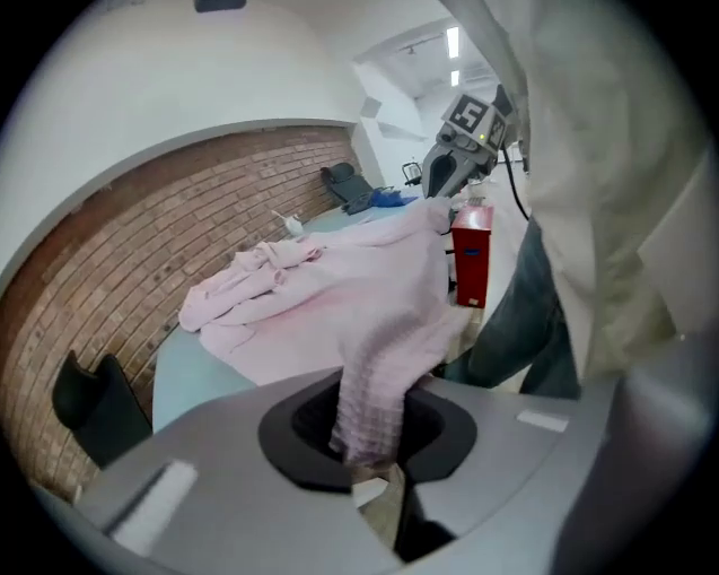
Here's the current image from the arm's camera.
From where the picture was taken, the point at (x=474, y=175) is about 22.8 centimetres away.
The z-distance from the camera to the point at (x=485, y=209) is 81.1 centimetres.
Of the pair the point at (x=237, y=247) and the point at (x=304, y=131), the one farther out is the point at (x=304, y=131).
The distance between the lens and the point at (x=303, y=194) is 105.2 centimetres.
